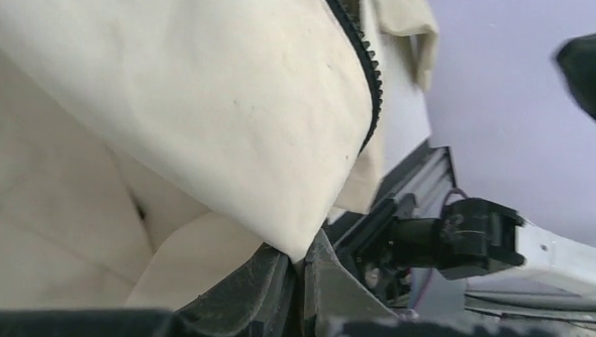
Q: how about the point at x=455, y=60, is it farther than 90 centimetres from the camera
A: no
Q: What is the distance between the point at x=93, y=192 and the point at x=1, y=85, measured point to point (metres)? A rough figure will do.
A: 0.07 metres
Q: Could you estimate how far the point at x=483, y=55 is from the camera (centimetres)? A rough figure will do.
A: 71 centimetres
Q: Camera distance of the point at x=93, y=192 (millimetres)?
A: 265 millimetres
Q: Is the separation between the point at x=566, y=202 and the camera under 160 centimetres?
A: yes
